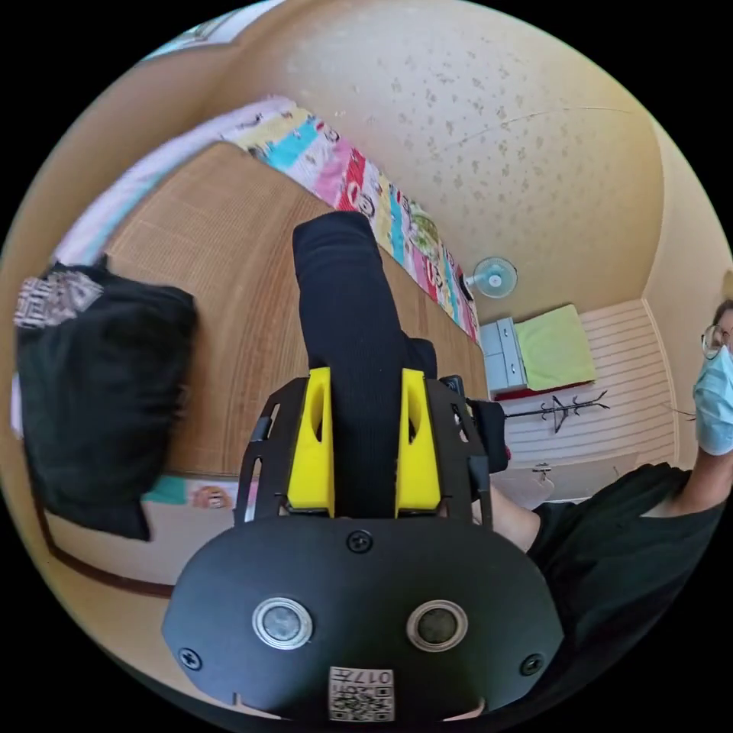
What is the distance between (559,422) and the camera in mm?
2121

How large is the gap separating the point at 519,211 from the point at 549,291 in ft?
4.222

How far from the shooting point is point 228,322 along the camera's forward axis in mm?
364

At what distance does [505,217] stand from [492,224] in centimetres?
13.0

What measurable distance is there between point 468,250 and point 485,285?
0.363 metres

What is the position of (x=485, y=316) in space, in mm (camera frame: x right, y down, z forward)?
(1583, -787, 2635)

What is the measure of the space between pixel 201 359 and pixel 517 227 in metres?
2.209

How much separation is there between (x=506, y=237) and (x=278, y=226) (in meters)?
1.920

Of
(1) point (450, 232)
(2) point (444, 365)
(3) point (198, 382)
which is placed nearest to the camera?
(3) point (198, 382)

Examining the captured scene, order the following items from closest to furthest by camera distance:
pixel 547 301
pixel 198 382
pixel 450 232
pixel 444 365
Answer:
pixel 198 382, pixel 444 365, pixel 450 232, pixel 547 301

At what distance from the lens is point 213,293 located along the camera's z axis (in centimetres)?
34.2

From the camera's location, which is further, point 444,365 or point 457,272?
point 457,272

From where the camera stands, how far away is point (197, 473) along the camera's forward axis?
0.899 feet

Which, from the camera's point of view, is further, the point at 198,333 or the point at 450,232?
the point at 450,232

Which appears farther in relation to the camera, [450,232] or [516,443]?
[516,443]

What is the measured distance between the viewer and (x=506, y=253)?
63.40 inches

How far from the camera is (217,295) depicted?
34.9 centimetres

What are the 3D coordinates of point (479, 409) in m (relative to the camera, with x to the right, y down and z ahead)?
(0.505, 0.164, 0.917)

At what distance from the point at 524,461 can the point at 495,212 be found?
286.7cm

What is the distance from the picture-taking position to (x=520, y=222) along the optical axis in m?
1.256

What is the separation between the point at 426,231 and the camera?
123.5cm

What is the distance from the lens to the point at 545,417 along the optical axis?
7.398ft

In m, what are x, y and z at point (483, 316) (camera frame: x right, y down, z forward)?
(1.557, -0.790, 2.653)
